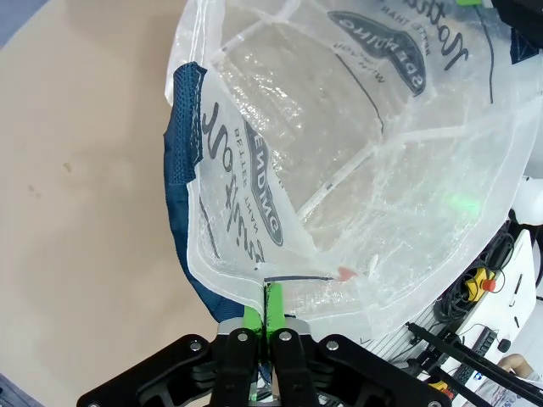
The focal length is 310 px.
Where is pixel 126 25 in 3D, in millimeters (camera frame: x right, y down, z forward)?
(-181, -233, 284)

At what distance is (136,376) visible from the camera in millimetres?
81

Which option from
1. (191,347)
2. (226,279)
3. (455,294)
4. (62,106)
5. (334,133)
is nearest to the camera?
(191,347)

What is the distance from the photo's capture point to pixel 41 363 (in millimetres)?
326

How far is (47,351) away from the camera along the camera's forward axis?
328mm

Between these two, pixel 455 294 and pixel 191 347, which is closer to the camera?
pixel 191 347

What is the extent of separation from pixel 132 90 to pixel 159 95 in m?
0.03

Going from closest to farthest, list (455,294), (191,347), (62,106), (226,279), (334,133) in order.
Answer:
(191,347) → (226,279) → (62,106) → (334,133) → (455,294)

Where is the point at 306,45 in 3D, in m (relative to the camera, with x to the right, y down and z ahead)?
(0.039, -0.236, 0.367)

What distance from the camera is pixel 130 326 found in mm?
369

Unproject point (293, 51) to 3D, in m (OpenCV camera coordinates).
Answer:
(0.022, -0.223, 0.363)

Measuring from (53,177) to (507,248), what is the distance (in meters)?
1.17

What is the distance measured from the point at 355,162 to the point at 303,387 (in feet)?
1.26

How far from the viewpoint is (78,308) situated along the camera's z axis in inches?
13.33

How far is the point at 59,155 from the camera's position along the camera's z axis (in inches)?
11.57

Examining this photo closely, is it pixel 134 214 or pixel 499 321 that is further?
pixel 499 321

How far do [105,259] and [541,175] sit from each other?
948mm

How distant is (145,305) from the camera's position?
0.37m

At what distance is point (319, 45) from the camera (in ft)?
1.23

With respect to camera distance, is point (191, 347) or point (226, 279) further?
point (226, 279)

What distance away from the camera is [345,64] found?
0.39 metres

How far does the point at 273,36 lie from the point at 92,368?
53.0cm

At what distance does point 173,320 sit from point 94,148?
0.804ft
